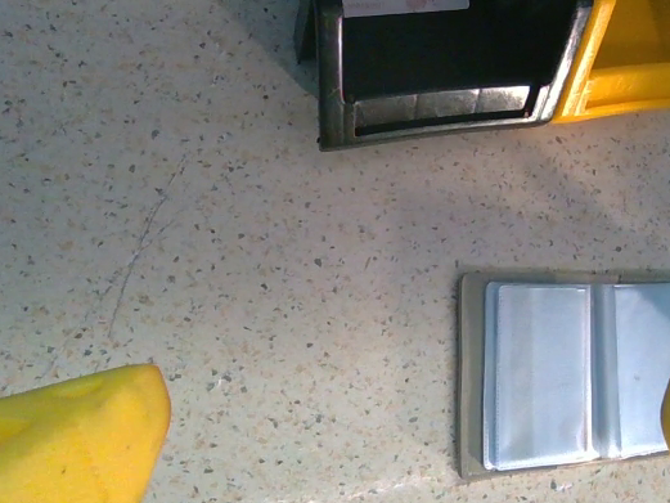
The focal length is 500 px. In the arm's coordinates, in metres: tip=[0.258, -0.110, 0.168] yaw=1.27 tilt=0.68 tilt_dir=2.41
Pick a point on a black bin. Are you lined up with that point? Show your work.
Black bin: pixel (439, 117)
Spot straight below the gripper: (311, 326)
Gap right in the picture ≈ 0.053 m
Gap up in the picture ≈ 0.099 m
Picture right, in the arm's axes = (cos(yaw), sin(yaw)) = (cos(1.27), sin(1.27)) = (0.296, 0.955)
Picture up, in the arm's axes = (-sin(yaw), cos(yaw)) = (-0.955, 0.296)
Move = gap right × picture right + gap up × picture up = 0.053 × (0.296, 0.955) + 0.099 × (-0.955, 0.296) = (-0.079, 0.080) m
Target = tip + move = (0.258, -0.110) + (-0.079, 0.080) = (0.179, -0.030) m
Distance to move = √((-0.079)² + 0.080²) = 0.112 m
Lined up (within 0.02 m)? 0.112 ≥ 0.02, so no
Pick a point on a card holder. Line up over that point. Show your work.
Card holder: pixel (580, 374)
Spot straight below the gripper: (311, 326)
Gap right in the picture ≈ 0.145 m
Gap up in the picture ≈ -0.028 m
Picture right, in the arm's axes = (cos(yaw), sin(yaw)) = (cos(1.27), sin(1.27)) = (0.296, 0.955)
Picture up, in the arm's axes = (-sin(yaw), cos(yaw)) = (-0.955, 0.296)
Move = gap right × picture right + gap up × picture up = 0.145 × (0.296, 0.955) + (-0.028) × (-0.955, 0.296) = (0.070, 0.130) m
Target = tip + move = (0.258, -0.110) + (0.070, 0.130) = (0.328, 0.020) m
Distance to move = √(0.070² + 0.130²) = 0.148 m
Lined up before moving (within 0.02 m)? 0.148 ≥ 0.02, so no
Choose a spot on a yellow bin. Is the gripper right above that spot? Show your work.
Yellow bin: pixel (664, 80)
Spot straight below the gripper: (311, 326)
Gap right in the picture ≈ 0.179 m
Gap up in the picture ≈ 0.130 m
Picture right, in the arm's axes = (cos(yaw), sin(yaw)) = (cos(1.27), sin(1.27)) = (0.296, 0.955)
Picture up, in the arm's axes = (-sin(yaw), cos(yaw)) = (-0.955, 0.296)
Move = gap right × picture right + gap up × picture up = 0.179 × (0.296, 0.955) + 0.130 × (-0.955, 0.296) = (-0.071, 0.209) m
Target = tip + move = (0.258, -0.110) + (-0.071, 0.209) = (0.187, 0.099) m
Distance to move = √((-0.071)² + 0.209²) = 0.221 m
Lined up (within 0.02 m)? 0.221 ≥ 0.02, so no
